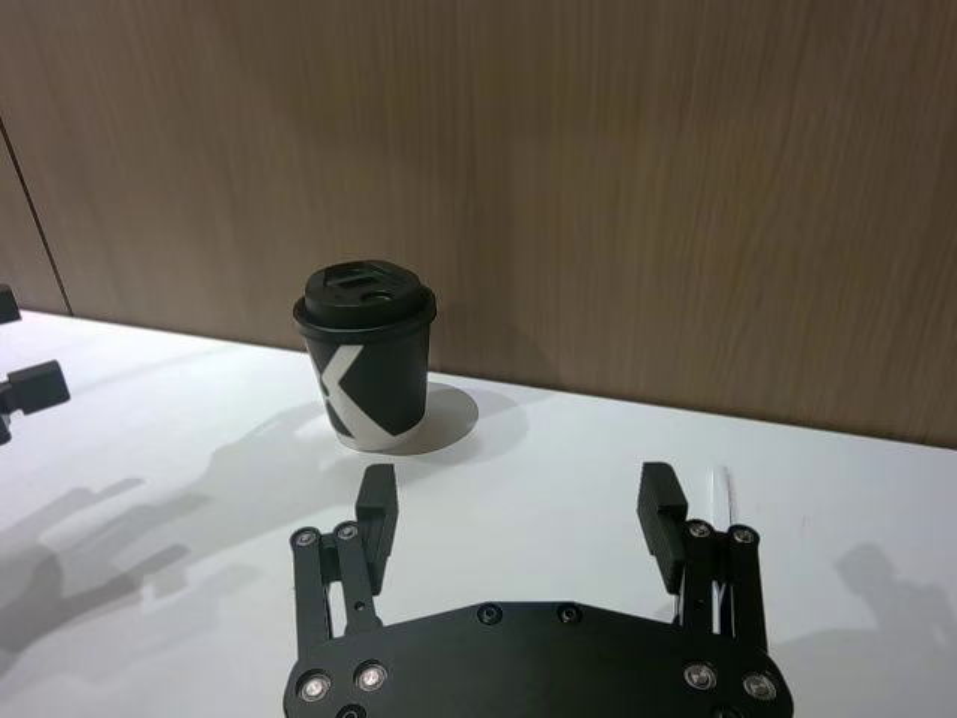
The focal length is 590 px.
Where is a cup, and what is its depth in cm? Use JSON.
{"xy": [364, 314], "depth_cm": 34.3}
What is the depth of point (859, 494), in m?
0.351
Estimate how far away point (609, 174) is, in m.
0.374
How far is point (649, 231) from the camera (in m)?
0.382
